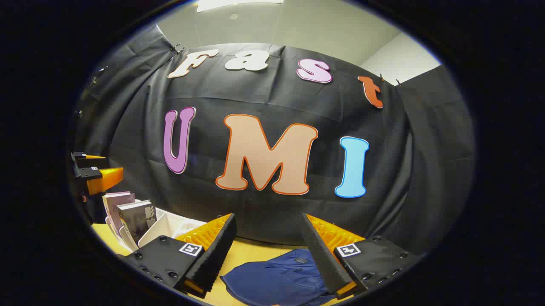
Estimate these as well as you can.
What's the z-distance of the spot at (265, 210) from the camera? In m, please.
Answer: 0.513 metres
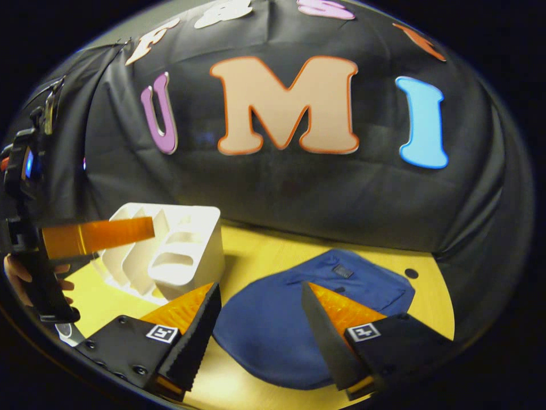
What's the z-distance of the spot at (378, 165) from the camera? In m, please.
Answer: 0.408 metres
